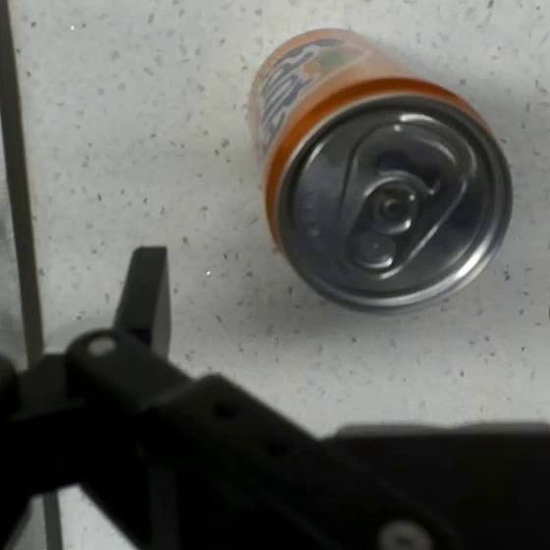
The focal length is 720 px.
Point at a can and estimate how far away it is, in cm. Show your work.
Position in the image: (388, 180)
Edge pixels: (305, 279), (426, 80)
Span in the image = √((426 − 305)² + (279 − 80)²) = 233 px
Physical span ≈ 5.3 cm
Depth = focal length × physical span / span in the image = 720 × 5.3 / 233 = 16.4 cm
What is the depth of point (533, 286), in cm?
28.7
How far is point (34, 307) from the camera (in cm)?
28.5
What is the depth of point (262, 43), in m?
0.252
